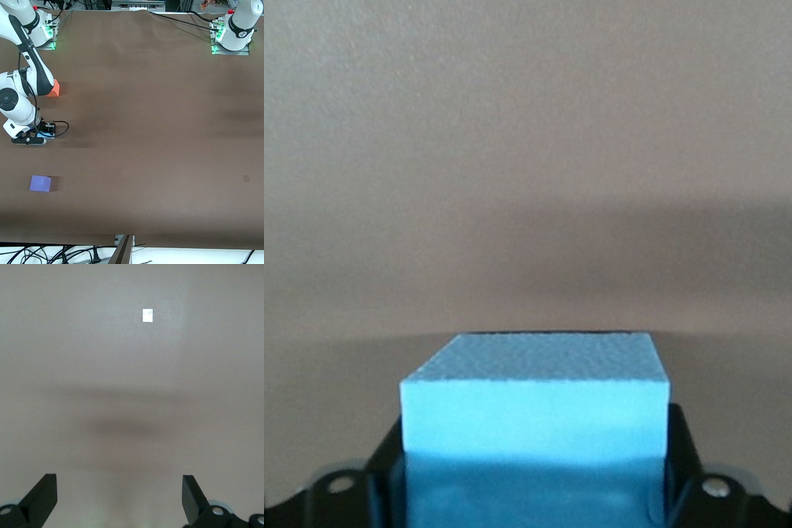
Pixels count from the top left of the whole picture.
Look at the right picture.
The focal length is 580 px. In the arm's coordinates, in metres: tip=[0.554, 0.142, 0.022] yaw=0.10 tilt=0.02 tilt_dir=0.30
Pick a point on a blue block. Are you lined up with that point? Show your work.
Blue block: at (536, 405)
Where the gripper would land: (548, 431)
Error right in the image ≈ -0.002 m
Error up in the image ≈ 0.022 m
Image right, in the arm's axes = (cos(yaw), sin(yaw)) = (cos(0.10), sin(0.10)) = (0.995, 0.100)
Image up, in the arm's axes = (-sin(yaw), cos(yaw)) = (-0.100, 0.995)
Move = error right × image right + error up × image up = -0.002 × (0.995, 0.100) + 0.022 × (-0.100, 0.995) = (-0.004, 0.022) m
Goal = tip + move = (0.554, 0.142) + (-0.004, 0.022) = (0.550, 0.164) m
Distance to move = √((-0.004)² + 0.022²) = 0.022 m
Lined up (within 0.02 m)? 0.022 ≥ 0.02, so no
